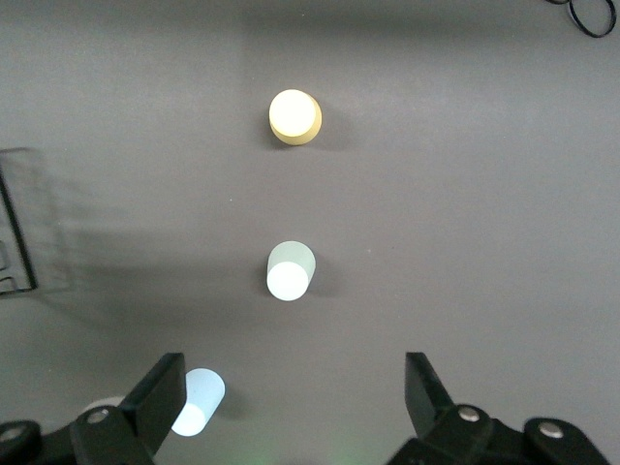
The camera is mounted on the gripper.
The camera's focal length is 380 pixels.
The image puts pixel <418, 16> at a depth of 51.8 centimeters.
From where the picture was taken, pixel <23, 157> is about 56.2 centimeters away.
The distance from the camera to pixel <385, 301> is 60.6 centimeters.
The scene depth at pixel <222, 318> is 61.4 centimeters.
